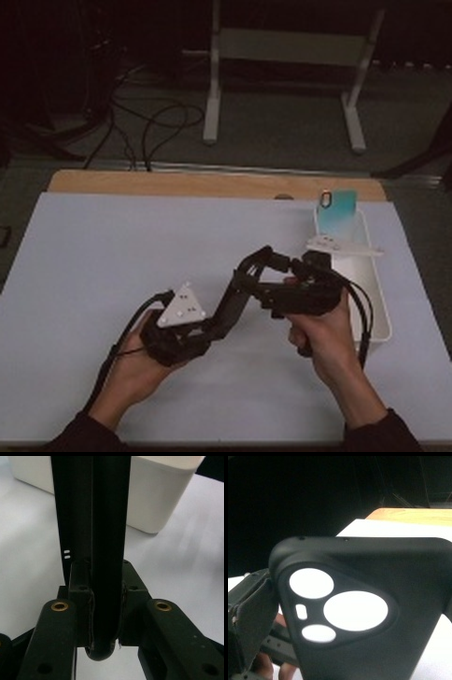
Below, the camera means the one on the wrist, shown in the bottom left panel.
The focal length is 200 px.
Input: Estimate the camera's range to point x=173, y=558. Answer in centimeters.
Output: 26.9 cm
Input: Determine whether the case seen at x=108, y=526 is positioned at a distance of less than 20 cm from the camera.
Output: yes
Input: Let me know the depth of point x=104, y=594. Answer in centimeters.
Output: 7.9 cm
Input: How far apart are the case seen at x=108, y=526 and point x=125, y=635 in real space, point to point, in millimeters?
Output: 45 mm
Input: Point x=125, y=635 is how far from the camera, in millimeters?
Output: 84 mm
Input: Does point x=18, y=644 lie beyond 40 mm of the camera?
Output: yes
